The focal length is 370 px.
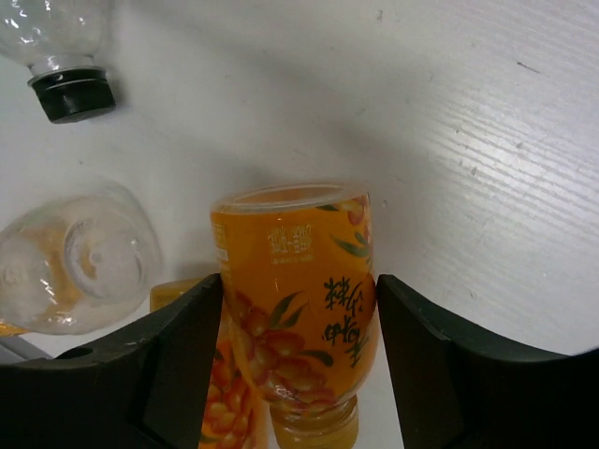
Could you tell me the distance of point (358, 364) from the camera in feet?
0.439

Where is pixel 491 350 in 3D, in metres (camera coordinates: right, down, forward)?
(0.037, 0.025, 0.073)

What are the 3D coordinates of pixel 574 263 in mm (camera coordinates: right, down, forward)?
(116, 16, 156)

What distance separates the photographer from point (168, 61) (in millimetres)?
177

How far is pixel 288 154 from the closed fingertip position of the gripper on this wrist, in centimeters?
6.3

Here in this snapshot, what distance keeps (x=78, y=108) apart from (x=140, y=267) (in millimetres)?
89

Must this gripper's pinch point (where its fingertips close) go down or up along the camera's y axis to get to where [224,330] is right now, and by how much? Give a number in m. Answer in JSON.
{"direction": "down", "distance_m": 0.020}

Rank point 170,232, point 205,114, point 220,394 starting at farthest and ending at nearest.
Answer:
point 170,232, point 205,114, point 220,394

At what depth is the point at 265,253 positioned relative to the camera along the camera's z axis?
119mm

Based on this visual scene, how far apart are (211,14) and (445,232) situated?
0.477 ft

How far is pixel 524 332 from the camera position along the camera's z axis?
0.553 ft

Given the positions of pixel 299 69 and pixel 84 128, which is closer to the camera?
pixel 299 69

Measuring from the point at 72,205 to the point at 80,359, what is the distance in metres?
0.150

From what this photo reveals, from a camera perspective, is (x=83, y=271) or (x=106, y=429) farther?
(x=83, y=271)

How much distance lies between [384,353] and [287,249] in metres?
0.103

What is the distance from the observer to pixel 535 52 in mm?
140

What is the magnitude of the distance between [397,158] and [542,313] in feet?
0.315

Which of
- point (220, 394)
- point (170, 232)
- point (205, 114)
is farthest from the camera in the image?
point (170, 232)

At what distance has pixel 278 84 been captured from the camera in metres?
0.167

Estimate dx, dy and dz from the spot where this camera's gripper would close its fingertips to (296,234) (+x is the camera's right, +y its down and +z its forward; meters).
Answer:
(0.000, -0.021, -0.031)

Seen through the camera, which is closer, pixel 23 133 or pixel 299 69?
pixel 299 69

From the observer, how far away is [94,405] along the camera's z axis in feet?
0.197

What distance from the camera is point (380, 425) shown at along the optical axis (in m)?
0.200

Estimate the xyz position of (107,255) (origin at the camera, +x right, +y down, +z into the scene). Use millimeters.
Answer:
(-99, 15, 184)

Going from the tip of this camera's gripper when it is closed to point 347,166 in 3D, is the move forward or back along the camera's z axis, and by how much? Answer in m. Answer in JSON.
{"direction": "forward", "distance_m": 0.020}

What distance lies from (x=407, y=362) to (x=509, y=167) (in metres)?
0.097

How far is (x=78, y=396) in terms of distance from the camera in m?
0.056
